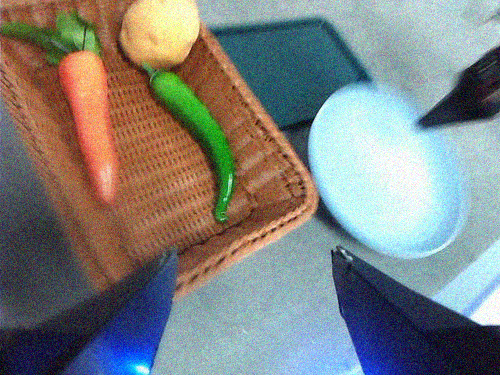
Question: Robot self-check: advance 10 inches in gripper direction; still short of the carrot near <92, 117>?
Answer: Nope.

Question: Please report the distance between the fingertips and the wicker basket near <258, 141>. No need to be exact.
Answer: 9 inches.

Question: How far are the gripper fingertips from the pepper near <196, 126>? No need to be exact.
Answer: 9 inches.

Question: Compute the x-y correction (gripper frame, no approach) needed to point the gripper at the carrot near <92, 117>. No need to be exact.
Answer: 5 inches to the left and 1 inch up.

